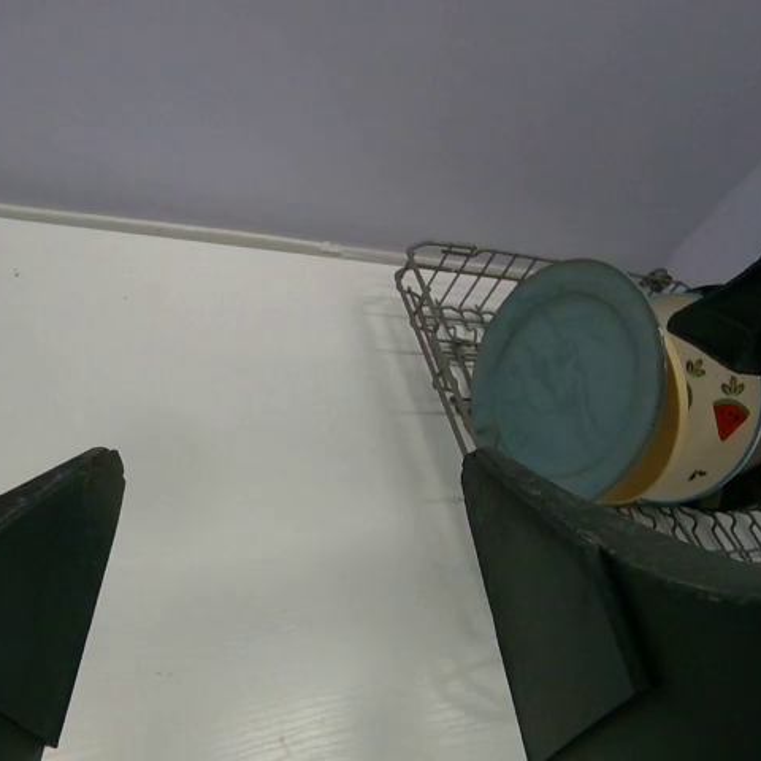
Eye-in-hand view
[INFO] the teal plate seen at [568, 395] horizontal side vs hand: Right.
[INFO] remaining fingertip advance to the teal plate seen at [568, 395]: 24.5 cm.
